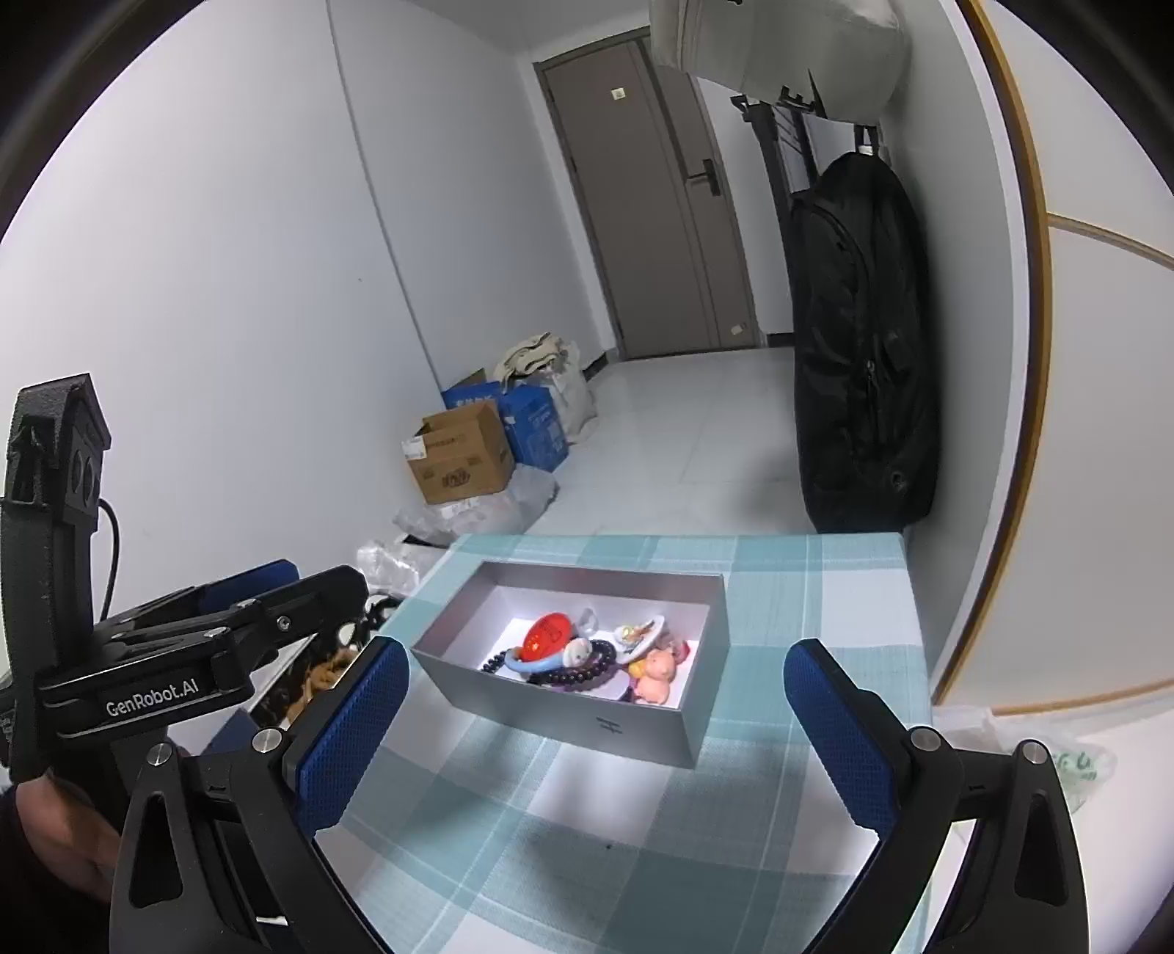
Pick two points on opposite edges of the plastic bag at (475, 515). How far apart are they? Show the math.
Real size ≈ 44.5 cm
Opposite edges: (418, 537), (556, 485)
Size in pixels = √((556 − 418)² + (537 − 485)²) = 147 px
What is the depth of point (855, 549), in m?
0.319
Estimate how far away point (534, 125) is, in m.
1.822
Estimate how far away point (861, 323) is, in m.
0.339
